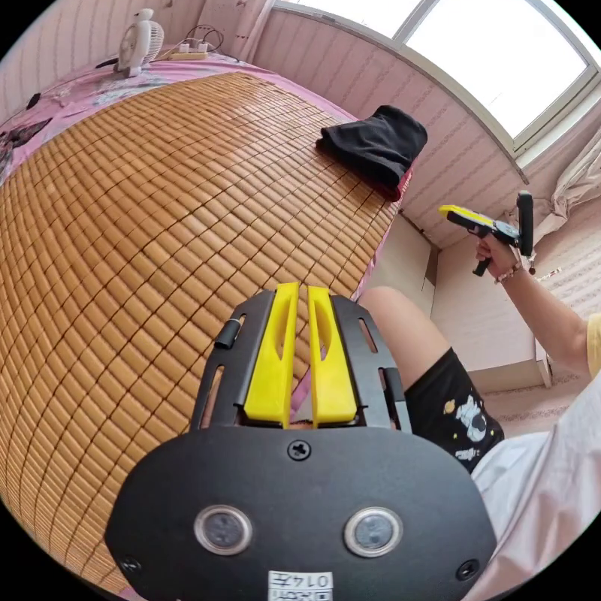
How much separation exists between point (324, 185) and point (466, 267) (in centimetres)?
141.4

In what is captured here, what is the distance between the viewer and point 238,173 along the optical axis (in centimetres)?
35.6

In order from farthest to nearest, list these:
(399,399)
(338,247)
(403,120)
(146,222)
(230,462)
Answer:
(403,120)
(338,247)
(146,222)
(399,399)
(230,462)

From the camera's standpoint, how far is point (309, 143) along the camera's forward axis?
476 millimetres

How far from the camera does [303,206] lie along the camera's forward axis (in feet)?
1.26

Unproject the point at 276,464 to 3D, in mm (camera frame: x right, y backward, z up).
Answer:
(-6, -45, -42)

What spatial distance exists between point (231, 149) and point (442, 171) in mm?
1417

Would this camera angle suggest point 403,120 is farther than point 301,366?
Yes

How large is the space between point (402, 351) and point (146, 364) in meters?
0.35

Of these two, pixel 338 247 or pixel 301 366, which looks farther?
pixel 338 247

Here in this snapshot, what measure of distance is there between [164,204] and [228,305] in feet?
0.68

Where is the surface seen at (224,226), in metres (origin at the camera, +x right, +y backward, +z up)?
(-0.122, -0.310, 0.115)

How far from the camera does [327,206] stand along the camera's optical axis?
406mm

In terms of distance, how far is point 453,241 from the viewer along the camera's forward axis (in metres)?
1.44

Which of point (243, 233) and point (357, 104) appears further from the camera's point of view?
point (357, 104)

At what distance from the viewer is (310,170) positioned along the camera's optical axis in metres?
0.43

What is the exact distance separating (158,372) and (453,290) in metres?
1.65

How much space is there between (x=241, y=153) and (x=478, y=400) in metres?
0.65

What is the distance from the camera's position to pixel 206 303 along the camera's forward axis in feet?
0.87

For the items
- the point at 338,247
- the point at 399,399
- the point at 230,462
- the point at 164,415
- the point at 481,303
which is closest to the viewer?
the point at 230,462

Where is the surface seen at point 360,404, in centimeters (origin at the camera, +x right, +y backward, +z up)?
(2.0, -6.5, -3.5)

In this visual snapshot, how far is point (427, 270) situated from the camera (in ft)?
4.93

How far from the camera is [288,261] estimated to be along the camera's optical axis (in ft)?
1.08
